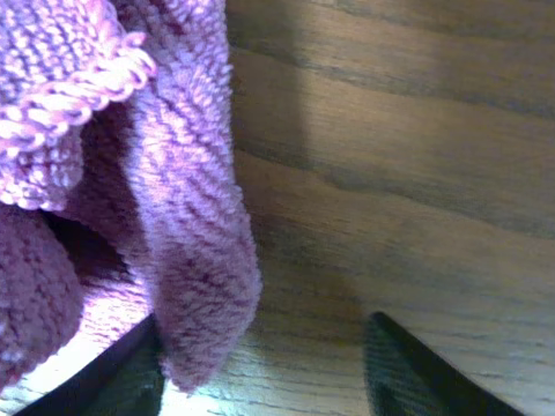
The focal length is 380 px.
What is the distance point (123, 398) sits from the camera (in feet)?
0.211

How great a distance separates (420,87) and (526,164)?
3.4 centimetres

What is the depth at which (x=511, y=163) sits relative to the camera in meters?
0.100

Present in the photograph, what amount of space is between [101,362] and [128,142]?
0.045 metres

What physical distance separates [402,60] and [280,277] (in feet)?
0.212

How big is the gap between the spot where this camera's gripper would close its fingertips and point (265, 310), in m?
0.009

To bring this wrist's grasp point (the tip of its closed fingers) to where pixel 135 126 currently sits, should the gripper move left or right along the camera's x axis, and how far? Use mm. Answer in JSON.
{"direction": "left", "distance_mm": 27}

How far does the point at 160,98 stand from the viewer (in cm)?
7.9

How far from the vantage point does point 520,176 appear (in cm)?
10.0

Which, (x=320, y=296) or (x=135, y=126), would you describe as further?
(x=320, y=296)

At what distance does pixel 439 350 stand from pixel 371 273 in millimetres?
28

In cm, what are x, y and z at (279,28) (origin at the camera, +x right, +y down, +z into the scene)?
(0.0, -4.6, 9.6)

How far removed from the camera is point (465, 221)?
10.0 centimetres

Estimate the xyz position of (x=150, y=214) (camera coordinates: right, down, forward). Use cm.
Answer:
(-3.0, 0.2, 8.8)

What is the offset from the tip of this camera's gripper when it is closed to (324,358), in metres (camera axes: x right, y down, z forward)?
(0.017, 0.007, 0.008)

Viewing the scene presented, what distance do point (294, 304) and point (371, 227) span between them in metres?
0.029

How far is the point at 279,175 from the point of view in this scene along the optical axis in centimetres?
9.8

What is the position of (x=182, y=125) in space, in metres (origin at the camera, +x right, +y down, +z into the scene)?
(-0.021, -0.018, 0.082)

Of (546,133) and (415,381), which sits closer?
(415,381)

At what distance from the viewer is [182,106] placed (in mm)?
81

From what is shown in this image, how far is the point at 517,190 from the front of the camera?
0.328 feet

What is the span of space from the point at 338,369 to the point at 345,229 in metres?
0.038

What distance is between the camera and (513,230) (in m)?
0.101
